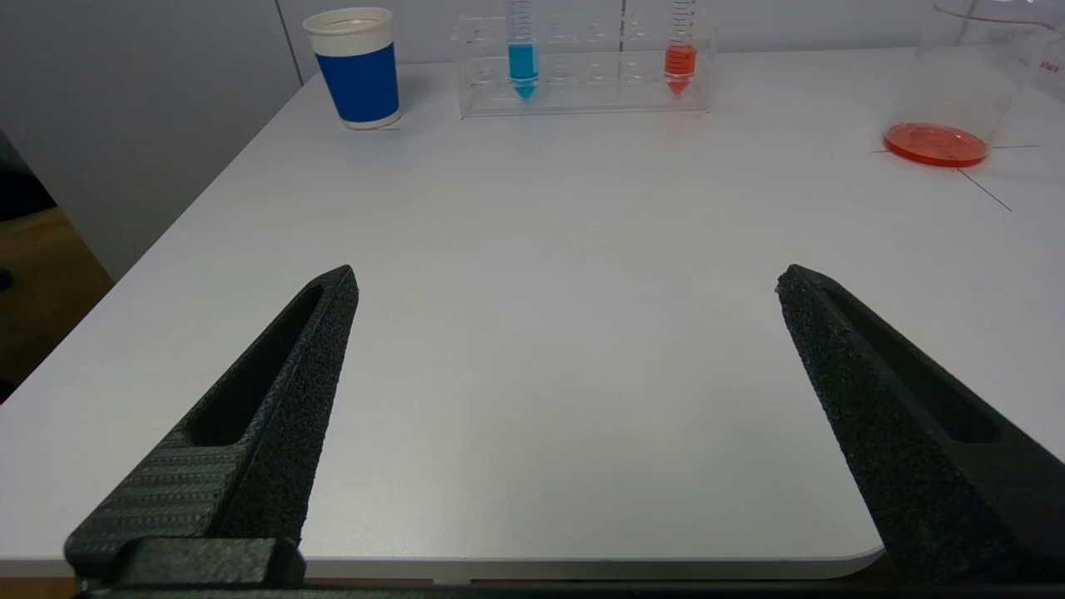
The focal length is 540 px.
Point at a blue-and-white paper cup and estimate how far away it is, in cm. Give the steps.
Position in the image: (349, 32)
Edge pixels: (321, 71), (395, 65)
Span in pixels = √((395 − 321)² + (71 − 65)²) = 74 px
Real span ≈ 6.6 cm
Depth = focal length × real span ÷ span in pixels = 540 × 6.6 ÷ 74 = 48.2 cm
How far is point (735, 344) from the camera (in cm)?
28.2
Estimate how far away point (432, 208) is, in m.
0.399
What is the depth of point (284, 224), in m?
0.393
